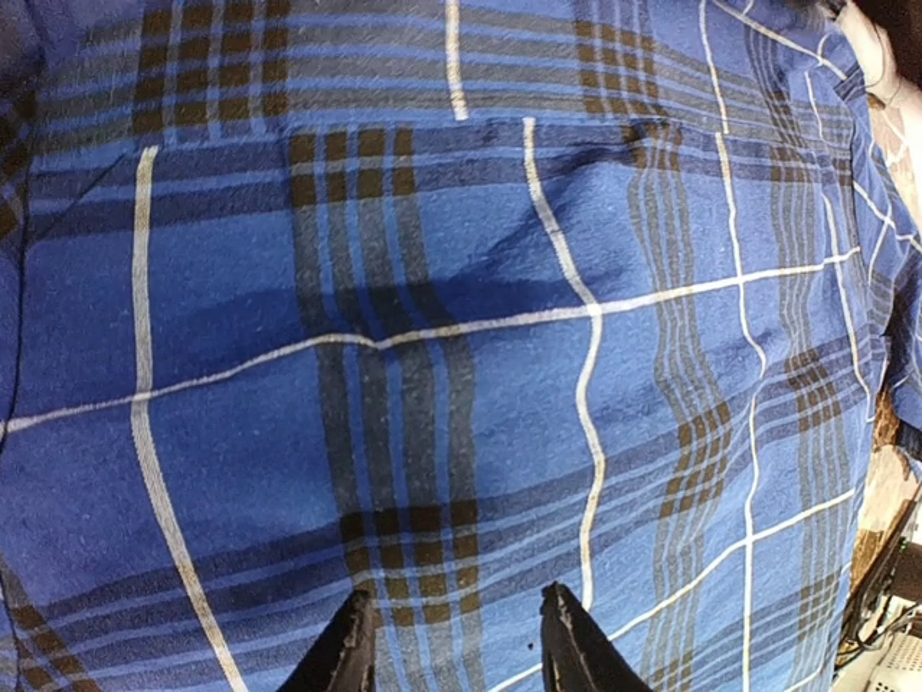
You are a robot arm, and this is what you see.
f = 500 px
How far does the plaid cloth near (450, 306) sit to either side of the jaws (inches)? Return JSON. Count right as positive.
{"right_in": -0.1}
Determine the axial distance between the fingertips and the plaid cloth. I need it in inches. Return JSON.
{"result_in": 2.3}
